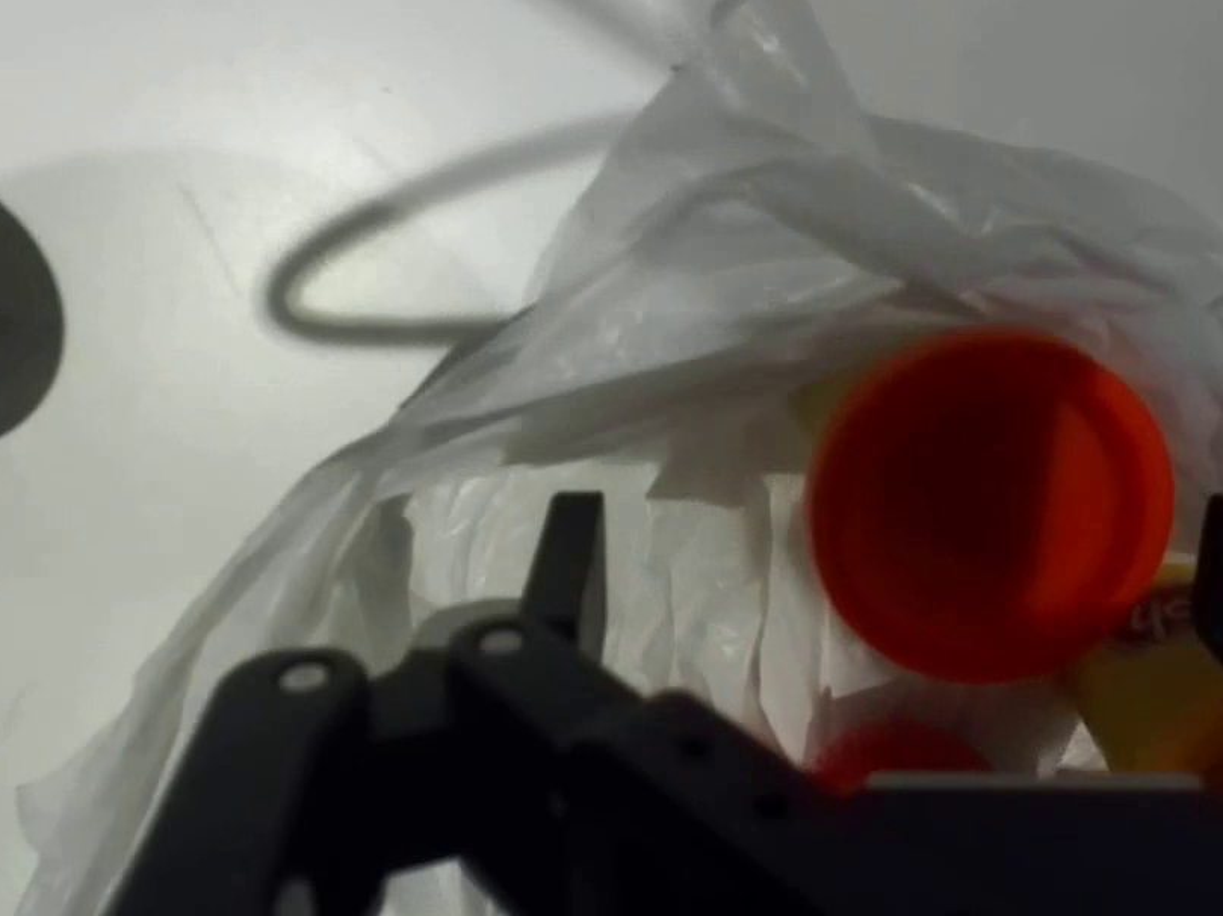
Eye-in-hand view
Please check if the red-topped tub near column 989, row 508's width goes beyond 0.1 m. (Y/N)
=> N.
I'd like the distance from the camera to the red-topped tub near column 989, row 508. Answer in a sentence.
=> The camera's distance to the red-topped tub near column 989, row 508 comes out to 0.160 m.
